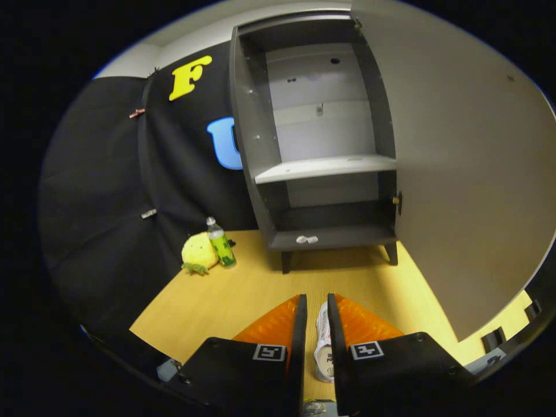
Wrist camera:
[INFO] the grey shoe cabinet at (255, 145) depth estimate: 44.7 cm
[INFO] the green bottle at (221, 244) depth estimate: 58.2 cm
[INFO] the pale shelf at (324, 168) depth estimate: 39.5 cm
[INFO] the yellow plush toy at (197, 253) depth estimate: 59.1 cm
